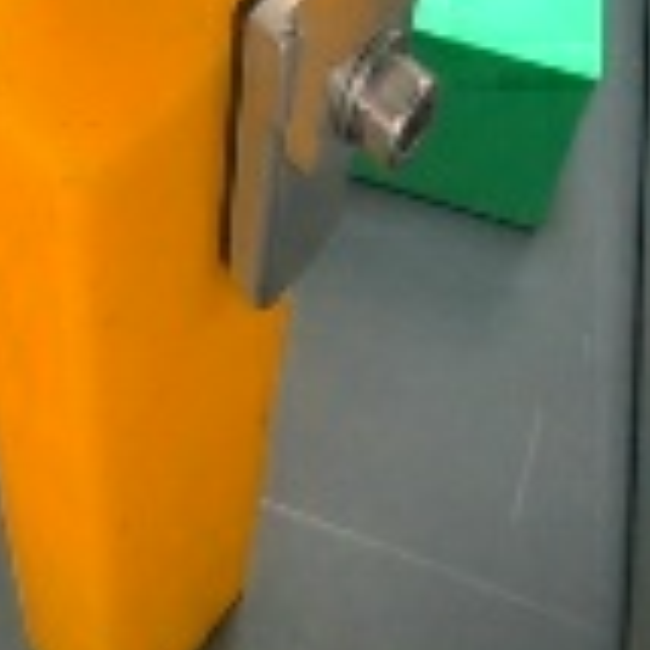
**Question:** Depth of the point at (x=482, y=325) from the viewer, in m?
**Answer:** approximately 0.295m

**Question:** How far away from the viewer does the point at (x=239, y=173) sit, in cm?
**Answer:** approximately 13.7cm

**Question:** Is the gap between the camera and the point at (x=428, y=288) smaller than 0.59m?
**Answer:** yep

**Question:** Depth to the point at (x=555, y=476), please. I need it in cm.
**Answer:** approximately 27.6cm

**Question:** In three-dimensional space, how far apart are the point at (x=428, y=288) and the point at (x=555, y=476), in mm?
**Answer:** approximately 55mm

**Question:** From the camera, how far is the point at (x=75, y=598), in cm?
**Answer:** approximately 19.3cm

